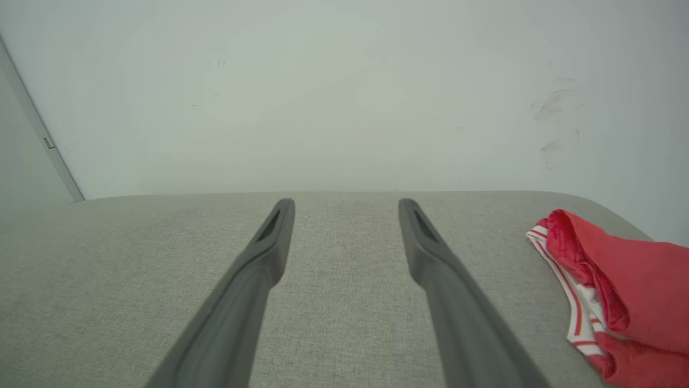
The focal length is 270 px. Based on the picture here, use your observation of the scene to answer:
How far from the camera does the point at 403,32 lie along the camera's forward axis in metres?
0.53

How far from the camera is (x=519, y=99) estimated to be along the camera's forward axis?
55.1 centimetres

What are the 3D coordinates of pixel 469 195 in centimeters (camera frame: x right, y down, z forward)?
(22.0, 1.1, 45.6)

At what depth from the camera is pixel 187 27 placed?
0.60 meters

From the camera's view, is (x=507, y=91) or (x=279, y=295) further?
(x=507, y=91)

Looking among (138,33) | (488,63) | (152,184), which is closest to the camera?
(488,63)

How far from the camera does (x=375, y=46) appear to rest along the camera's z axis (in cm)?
55.3

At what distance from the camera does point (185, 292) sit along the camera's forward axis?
0.28m

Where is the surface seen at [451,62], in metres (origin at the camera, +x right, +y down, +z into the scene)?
(0.227, -0.263, 0.543)

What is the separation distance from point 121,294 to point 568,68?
32.30 inches

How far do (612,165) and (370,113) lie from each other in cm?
56.6

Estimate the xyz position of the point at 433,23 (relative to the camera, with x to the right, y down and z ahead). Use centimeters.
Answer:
(18.1, -32.8, 52.0)

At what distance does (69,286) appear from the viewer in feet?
0.99

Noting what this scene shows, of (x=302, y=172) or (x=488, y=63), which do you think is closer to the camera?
(x=488, y=63)

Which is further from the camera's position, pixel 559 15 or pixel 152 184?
pixel 152 184

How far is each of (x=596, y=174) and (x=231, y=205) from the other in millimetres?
800

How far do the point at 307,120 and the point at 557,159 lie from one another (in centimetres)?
59.0

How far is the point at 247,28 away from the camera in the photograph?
1.899 ft

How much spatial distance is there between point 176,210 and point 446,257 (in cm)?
52.4

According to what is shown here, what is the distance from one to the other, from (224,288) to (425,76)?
598 millimetres

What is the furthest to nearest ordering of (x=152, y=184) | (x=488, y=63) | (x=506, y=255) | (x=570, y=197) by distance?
(x=152, y=184), (x=488, y=63), (x=570, y=197), (x=506, y=255)

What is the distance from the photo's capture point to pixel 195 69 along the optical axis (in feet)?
2.08

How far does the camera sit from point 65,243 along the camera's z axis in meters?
0.40
